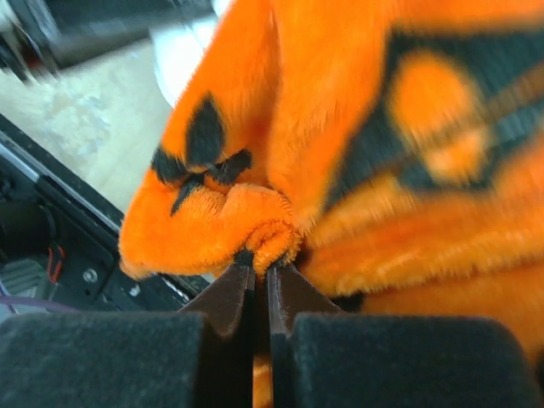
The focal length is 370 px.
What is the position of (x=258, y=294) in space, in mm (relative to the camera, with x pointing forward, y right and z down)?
(97, -4, 24)

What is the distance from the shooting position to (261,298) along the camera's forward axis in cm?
9.6

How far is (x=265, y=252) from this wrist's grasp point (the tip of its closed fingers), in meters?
0.04

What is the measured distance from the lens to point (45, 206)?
390 millimetres

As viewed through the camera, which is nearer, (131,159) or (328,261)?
(328,261)

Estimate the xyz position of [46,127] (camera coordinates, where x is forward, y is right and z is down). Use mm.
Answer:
(390, -242, -81)

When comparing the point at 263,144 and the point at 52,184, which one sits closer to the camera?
the point at 263,144

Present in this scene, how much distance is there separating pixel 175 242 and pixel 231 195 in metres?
0.02

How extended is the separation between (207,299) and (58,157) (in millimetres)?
379

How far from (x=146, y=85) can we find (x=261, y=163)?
27.7cm

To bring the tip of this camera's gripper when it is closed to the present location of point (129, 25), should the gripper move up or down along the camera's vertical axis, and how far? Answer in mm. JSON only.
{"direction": "up", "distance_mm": 94}

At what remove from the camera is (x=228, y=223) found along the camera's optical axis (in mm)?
109

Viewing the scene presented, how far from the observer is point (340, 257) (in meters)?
0.11

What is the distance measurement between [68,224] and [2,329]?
0.40 m

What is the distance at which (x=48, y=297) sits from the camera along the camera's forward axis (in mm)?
410

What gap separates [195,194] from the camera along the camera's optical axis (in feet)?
0.38

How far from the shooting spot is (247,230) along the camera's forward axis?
0.11 metres

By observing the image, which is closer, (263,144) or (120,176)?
(263,144)

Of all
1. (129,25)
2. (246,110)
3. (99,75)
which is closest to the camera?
(246,110)

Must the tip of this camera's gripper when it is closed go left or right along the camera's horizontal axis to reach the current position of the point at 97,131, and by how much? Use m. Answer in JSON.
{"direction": "left", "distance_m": 0.173}

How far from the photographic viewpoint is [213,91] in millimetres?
106

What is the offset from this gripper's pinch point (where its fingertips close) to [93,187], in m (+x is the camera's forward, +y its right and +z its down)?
(0.232, -0.182, -0.035)

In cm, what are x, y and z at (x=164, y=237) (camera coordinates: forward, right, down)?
(11.5, -3.4, 1.1)

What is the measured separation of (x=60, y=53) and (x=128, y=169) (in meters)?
0.22

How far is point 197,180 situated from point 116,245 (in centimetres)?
29.6

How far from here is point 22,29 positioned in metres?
0.13

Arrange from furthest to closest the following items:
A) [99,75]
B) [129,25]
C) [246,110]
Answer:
[99,75], [129,25], [246,110]
